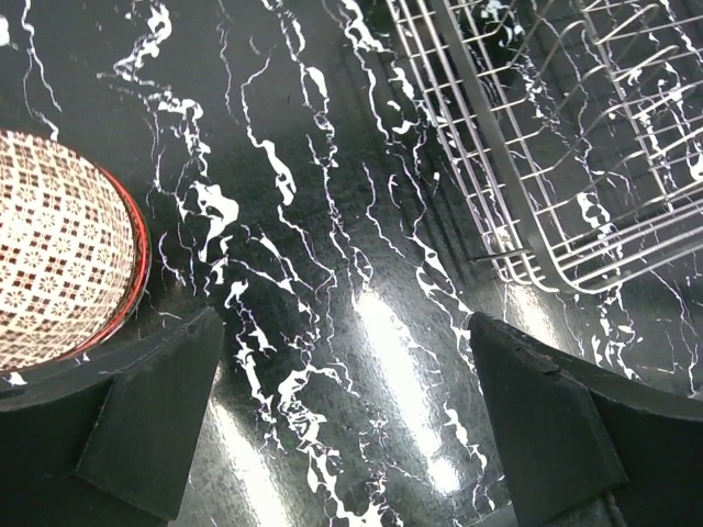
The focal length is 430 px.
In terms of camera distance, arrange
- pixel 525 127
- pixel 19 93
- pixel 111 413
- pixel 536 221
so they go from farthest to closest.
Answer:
pixel 525 127 > pixel 19 93 > pixel 536 221 > pixel 111 413

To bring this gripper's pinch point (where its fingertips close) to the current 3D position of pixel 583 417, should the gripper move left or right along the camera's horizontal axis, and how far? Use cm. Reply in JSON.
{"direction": "right", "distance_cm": 4.6}

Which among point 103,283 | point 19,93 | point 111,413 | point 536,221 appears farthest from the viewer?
point 19,93

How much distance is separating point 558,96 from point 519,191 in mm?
207

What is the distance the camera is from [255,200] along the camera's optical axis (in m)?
0.32

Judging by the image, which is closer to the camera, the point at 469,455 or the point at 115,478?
the point at 115,478

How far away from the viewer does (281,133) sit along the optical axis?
0.33 metres

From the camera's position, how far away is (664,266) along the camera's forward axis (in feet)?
1.25

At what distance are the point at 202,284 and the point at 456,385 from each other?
0.20 metres

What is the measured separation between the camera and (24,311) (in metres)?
0.18

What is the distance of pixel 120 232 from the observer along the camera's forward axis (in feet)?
0.70

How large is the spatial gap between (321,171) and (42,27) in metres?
0.22

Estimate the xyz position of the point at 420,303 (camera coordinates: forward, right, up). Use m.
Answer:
(0.332, 0.052, -0.028)

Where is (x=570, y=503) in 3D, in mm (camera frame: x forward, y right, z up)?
(86, 44, -48)

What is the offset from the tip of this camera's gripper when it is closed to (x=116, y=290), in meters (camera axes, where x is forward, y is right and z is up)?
(0.061, -0.115, 0.008)

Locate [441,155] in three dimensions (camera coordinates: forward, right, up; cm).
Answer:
(35.3, 7.3, 9.3)

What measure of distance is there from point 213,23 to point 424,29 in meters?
0.17

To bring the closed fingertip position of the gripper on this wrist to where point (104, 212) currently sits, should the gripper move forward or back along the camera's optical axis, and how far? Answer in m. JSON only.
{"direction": "forward", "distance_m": 0.057}

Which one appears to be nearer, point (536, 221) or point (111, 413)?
point (111, 413)

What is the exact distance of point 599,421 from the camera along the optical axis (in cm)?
7.7

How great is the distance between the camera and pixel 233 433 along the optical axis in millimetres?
294

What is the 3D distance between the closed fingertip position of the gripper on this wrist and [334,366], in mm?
173

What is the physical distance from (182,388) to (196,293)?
0.20 meters

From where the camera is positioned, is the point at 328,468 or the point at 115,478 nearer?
the point at 115,478

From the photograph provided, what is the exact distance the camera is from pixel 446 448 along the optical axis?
32.1cm

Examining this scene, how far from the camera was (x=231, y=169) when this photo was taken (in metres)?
0.32

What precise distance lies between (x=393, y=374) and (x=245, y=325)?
115mm
